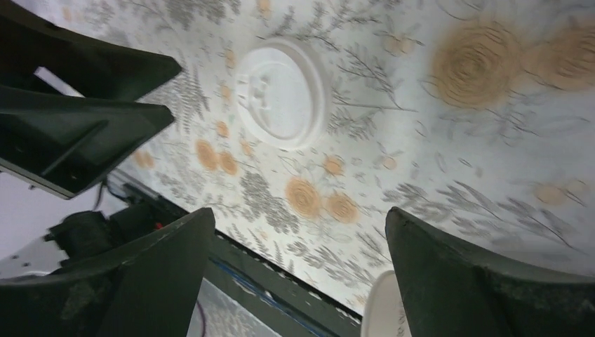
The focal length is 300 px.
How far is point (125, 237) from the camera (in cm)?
49.3
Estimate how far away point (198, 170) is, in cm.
38.9
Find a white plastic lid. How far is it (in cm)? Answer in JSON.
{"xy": [281, 81], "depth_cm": 22.9}
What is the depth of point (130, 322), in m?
0.077
